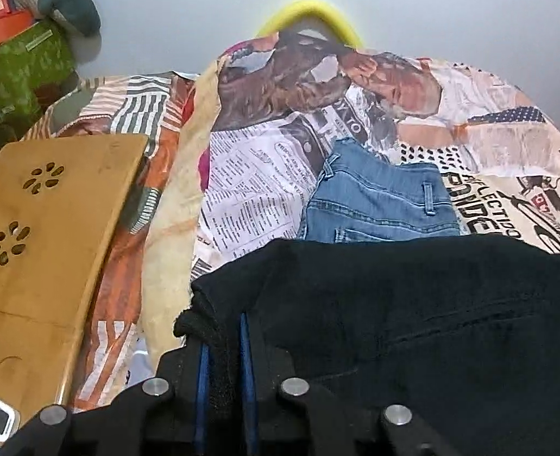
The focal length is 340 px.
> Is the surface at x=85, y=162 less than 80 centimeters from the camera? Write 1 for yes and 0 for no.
1
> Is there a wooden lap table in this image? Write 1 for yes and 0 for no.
1
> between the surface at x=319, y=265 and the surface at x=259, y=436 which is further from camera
surface at x=319, y=265
